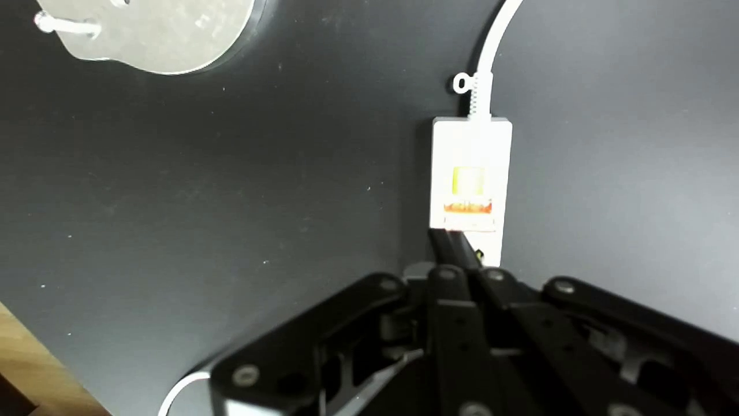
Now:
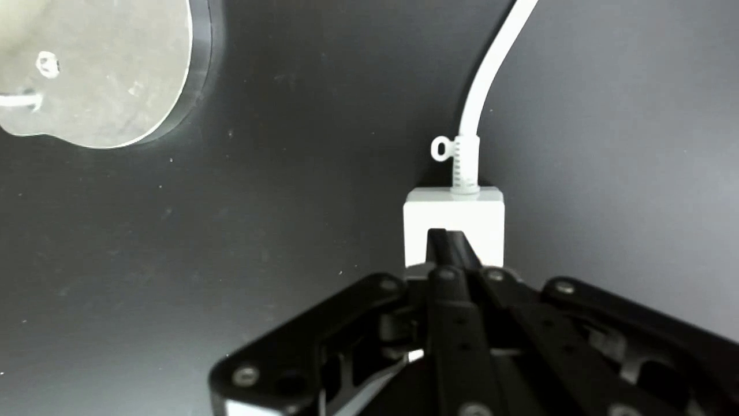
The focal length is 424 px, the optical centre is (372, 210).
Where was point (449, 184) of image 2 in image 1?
[466, 113]
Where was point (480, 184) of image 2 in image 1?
[492, 115]
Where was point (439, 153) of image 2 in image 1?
[459, 86]
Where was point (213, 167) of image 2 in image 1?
[262, 96]
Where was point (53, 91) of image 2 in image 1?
[123, 20]
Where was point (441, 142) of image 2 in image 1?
[462, 78]
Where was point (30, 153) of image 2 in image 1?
[86, 79]
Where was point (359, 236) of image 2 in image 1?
[386, 158]
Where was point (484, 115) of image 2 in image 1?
[495, 59]
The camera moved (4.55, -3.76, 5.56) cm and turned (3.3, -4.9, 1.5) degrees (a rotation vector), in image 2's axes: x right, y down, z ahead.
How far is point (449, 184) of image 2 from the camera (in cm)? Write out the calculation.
Same point in image 1: (466, 113)
Lens distortion: small
With the camera's turn undone = (466, 113) rotated by (-3.3, 4.9, -1.5) degrees = (501, 134)
Parallax in x = 501 − 449 = 52 px
Pixels from centre = 501 − 372 = 129 px
Depth = (focal length × move right − pixels from centre × move ahead) / parallax = (424 × 4.55 − 129 × 5.56) / 52 = (1929.2 − 717.24) / 52 = 1211.96 / 52 = 23.3 cm
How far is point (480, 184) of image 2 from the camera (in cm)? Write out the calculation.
Same point in image 1: (492, 115)
Lens distortion: small
With the camera's turn undone = (492, 115) rotated by (-3.3, 4.9, -1.5) degrees = (528, 134)
Parallax in y = 134 − 184 = -50 px
Pixels from centre = 134 − 210 = -76 px
Depth = (focal length × move down − pixels from centre × move ahead) / parallax = (424 × (-3.76) − (-76) × 5.56) / (-50) = (-1594.24 − (-422.56)) / (-50) = -1171.68 / (-50) = 23.4 cm
